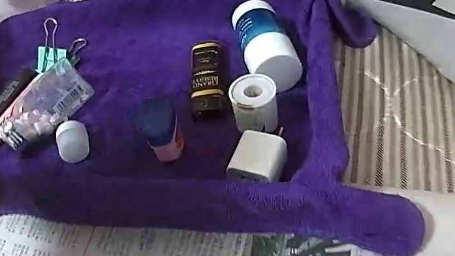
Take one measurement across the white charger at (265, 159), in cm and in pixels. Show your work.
Actual size: about 3.0 cm
Endpoints: (233, 154), (285, 162)
Size in the image = sqrt((285 - 233)^2 + (162 - 154)^2) = 53 px
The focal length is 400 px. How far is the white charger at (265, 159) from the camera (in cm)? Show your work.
Depth = focal length * actual size / size in the image = 400 * 3.0 / 53 = 22.6 cm
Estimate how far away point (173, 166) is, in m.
0.260
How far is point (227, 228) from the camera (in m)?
0.227
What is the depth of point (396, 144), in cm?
24.5
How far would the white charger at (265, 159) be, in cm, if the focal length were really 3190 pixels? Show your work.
Depth = focal length * actual size / size in the image = 3190 * 3.0 / 53 = 180.6 cm
